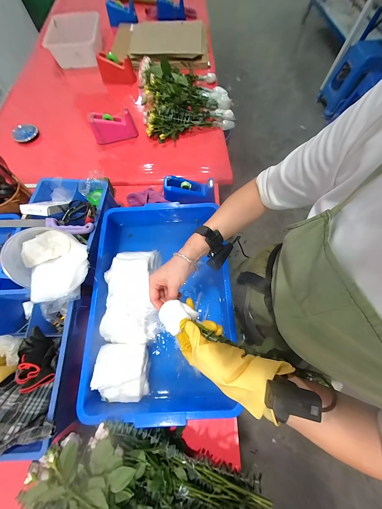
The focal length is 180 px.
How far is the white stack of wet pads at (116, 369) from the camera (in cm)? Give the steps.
Edges: (119, 343), (119, 402)
True size ≈ 15.8 cm
Size in the image = 402 - 343 = 59 px
Distance from the camera = focal length × true size / size in the image = 180 × 15.8 / 59 = 48.2 cm
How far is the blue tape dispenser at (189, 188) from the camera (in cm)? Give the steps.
Edges: (163, 189), (214, 189)
True size ≈ 19.6 cm
Size in the image = 214 - 163 = 51 px
Distance from the camera = focal length × true size / size in the image = 180 × 19.6 / 51 = 69.2 cm
